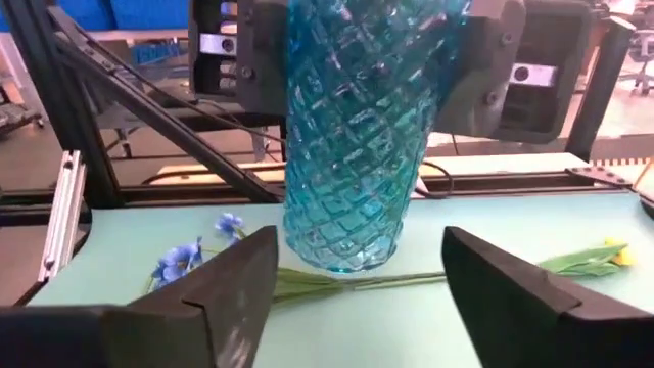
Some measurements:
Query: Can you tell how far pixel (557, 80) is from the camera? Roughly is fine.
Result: About 0.14 m.
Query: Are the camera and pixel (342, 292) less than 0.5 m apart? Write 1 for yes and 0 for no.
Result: 1
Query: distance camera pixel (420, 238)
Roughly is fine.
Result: About 0.40 m.
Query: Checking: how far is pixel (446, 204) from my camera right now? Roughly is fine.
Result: About 0.45 m.
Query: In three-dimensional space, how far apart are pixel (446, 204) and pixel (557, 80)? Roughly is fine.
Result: About 0.32 m.
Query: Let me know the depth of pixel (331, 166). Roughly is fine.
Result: About 0.12 m.
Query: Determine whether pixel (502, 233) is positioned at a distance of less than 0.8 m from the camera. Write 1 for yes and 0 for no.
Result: 1
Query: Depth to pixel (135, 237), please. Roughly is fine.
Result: About 0.40 m.
